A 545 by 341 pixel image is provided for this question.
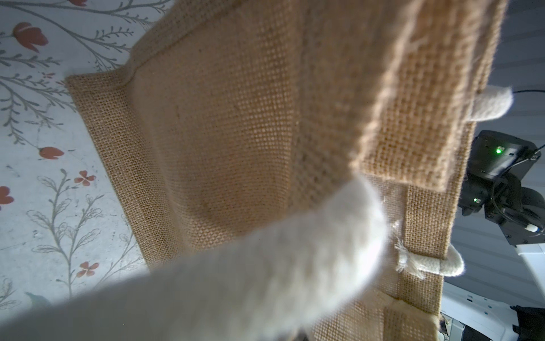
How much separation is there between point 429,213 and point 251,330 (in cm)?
15.0

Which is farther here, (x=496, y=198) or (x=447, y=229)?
(x=496, y=198)

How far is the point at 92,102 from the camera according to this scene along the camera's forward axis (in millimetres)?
148

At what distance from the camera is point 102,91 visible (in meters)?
0.14

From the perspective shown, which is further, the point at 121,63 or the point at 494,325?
the point at 494,325

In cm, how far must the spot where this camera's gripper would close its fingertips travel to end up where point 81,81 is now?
19.1

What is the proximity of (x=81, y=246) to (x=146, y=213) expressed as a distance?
0.06 m

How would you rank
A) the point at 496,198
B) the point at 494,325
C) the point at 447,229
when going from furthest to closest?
the point at 494,325, the point at 496,198, the point at 447,229

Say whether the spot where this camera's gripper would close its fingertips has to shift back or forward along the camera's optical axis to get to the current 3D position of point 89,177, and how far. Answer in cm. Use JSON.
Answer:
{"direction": "forward", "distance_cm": 6.7}

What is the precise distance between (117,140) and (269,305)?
0.17m

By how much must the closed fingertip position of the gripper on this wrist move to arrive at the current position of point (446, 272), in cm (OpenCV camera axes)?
(13.2, 2.3, 4.9)

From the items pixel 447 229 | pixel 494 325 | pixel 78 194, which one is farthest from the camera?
pixel 494 325

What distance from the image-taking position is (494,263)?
0.60 m

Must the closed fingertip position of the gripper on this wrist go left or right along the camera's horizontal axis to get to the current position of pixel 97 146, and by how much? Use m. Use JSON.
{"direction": "left", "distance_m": 0.146}

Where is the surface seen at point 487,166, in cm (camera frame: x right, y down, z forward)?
(33.8, -0.6, 29.7)

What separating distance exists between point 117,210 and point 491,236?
0.94 m

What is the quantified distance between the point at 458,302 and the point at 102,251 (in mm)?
622

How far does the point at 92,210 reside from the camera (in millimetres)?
166

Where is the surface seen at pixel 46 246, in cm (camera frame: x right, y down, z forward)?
(-17.8, 5.7, 15.0)

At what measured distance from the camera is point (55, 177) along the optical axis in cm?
14.8

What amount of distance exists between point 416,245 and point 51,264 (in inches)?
11.49

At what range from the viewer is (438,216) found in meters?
0.14

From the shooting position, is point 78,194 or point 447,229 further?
point 78,194

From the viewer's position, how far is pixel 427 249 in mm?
146

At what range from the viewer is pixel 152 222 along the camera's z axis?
0.563 ft

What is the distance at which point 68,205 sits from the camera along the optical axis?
15.6cm

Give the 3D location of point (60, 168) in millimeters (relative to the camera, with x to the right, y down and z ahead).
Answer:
(-167, -1, 150)
